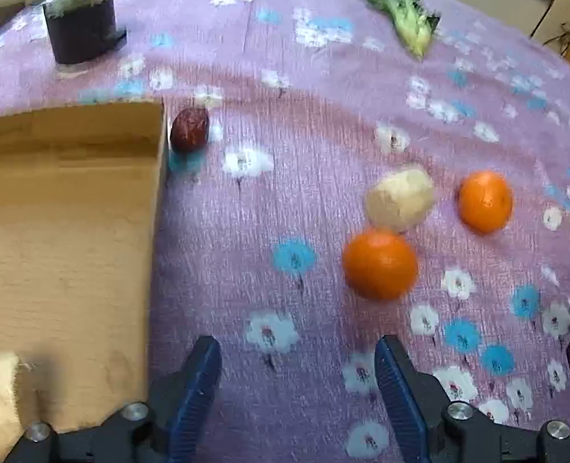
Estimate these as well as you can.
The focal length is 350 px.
Depth to pixel (x=397, y=41), please. In mm, please. Tell me briefly. Answer: Approximately 317 mm.
distance pixel (x=397, y=41) and pixel (x=297, y=90)
In mm, please. Tell me briefly. Answer: Somewhere around 188 mm.
What's the depth to pixel (x=242, y=347) (mm)? Tell me briefly. Answer: It's 139 mm away.
I'd like to know which is nearer the camera: pixel (x=422, y=112) or pixel (x=304, y=187). Tell me briefly. Answer: Pixel (x=304, y=187) is closer to the camera.
Work out how far pixel (x=297, y=90) is from the camera's viewpoint. In mm, please. Tell me briefly. Answer: Looks like 212 mm.
How far away does pixel (x=120, y=397) sit from the point where this was shot (mm)? Tell me briefly. Answer: Estimated at 116 mm.
How far is pixel (x=422, y=112) from pixel (x=242, y=347) (mm)? Tell me briefly. Answer: They're about 219 mm apart.
Distance between pixel (x=100, y=324) and pixel (x=304, y=187) please
In mm, please. Tell me briefly. Answer: Somewhere around 123 mm.
